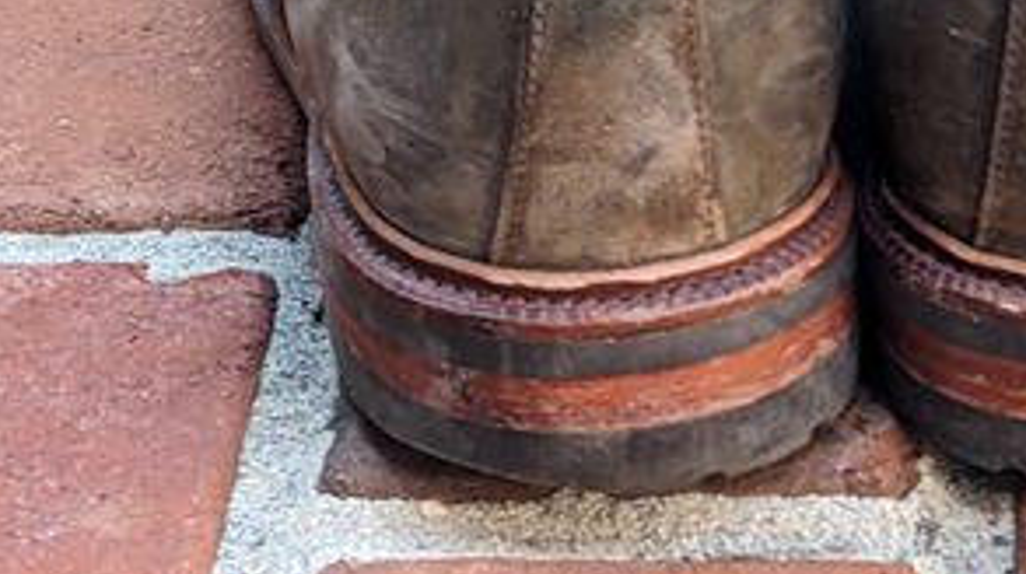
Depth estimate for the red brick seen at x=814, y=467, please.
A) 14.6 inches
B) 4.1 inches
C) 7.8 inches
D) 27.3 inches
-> D)
